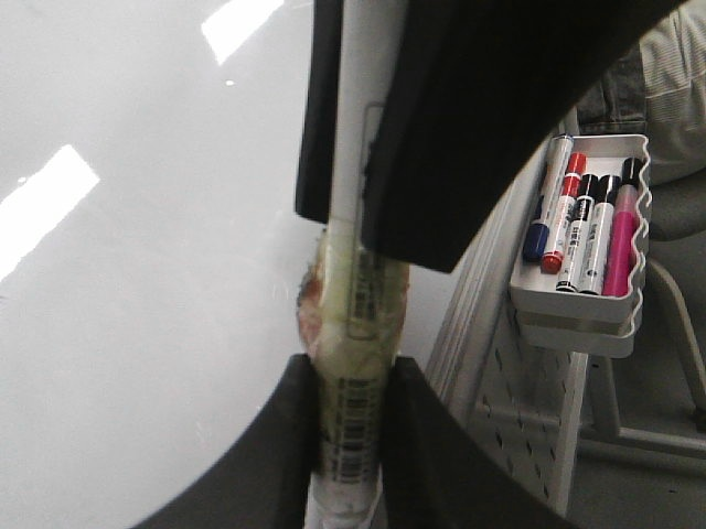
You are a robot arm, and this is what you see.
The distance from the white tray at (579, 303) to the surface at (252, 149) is 28.1 cm.
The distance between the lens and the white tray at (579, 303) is 39.7 cm.
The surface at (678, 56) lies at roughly 67.7 cm from the camera.
